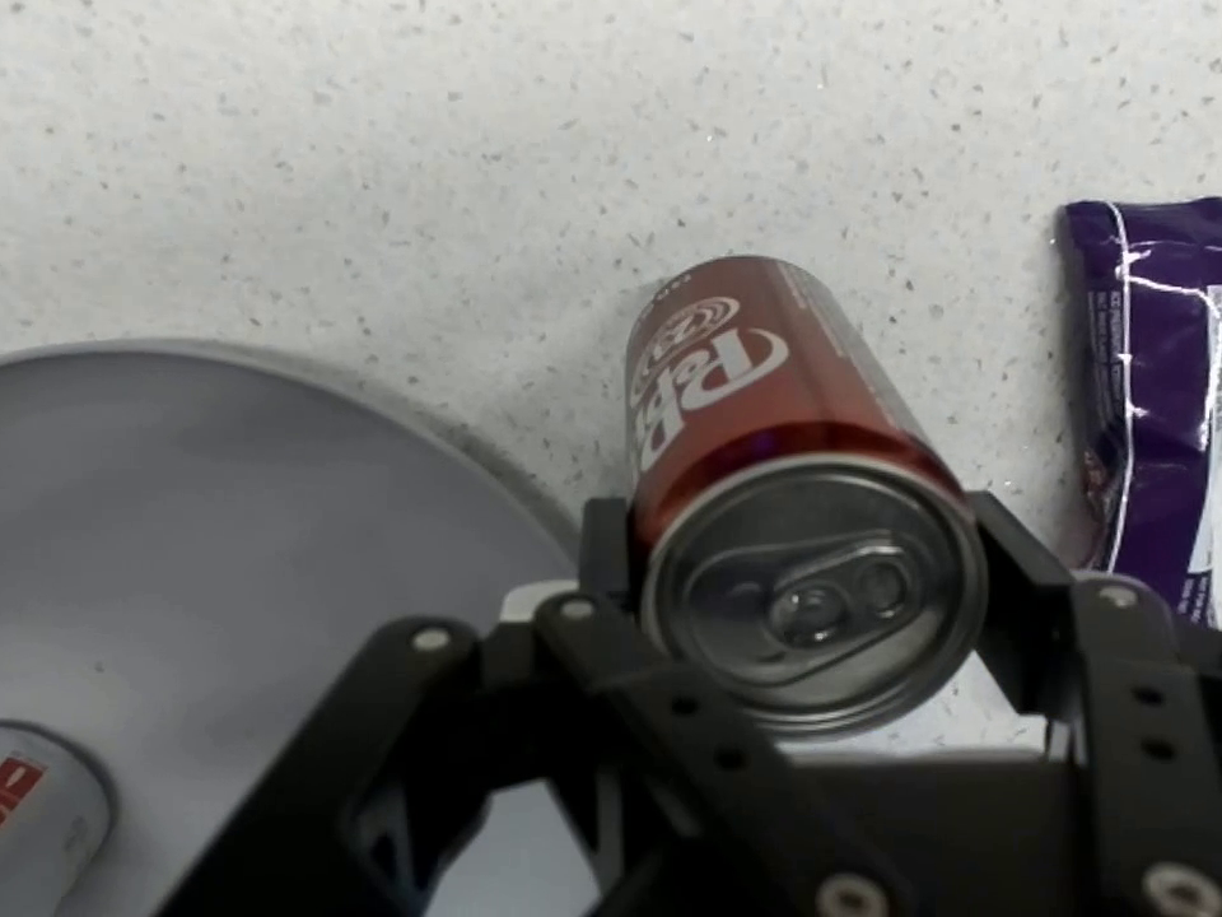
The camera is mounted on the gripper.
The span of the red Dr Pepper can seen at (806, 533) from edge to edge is 0.053 m.
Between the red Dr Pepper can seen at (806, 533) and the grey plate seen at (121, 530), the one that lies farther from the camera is the grey plate.
